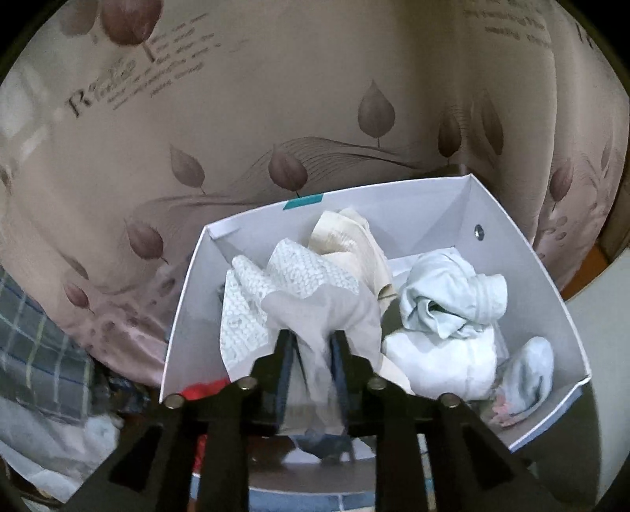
### What distance is pixel (x=234, y=172) from the camera at? Answer in inches.
13.4 inches

### Can you tell me whether pixel (x=289, y=134) or pixel (x=391, y=188) is closer to the camera?
pixel (x=391, y=188)

### Report the depth value at pixel (x=478, y=108). Answer in inches.
8.1 inches

### what depth is pixel (x=428, y=82) at
Answer in inches.
8.9 inches

### how far away is pixel (x=391, y=188) from pixel (x=269, y=185)
Answer in inches.
8.9 inches

### Range to pixel (x=269, y=185)? Answer in inches.
14.7 inches

### camera to pixel (x=443, y=342) distance pls
Answer in inches.
5.5 inches

